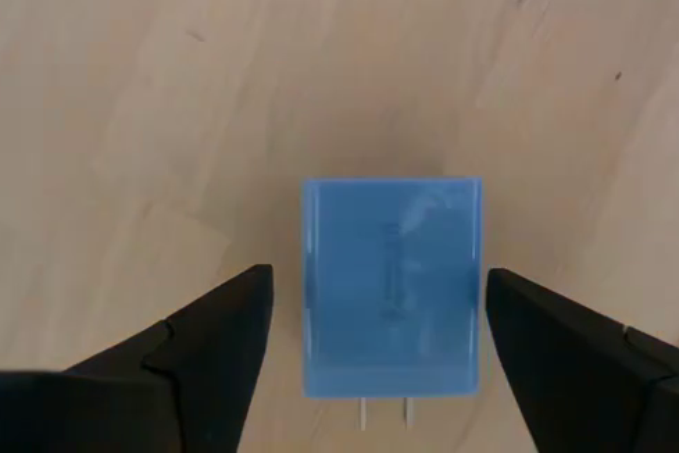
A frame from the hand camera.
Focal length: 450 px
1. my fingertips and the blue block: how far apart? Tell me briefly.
About 0.5 centimeters from the blue block.
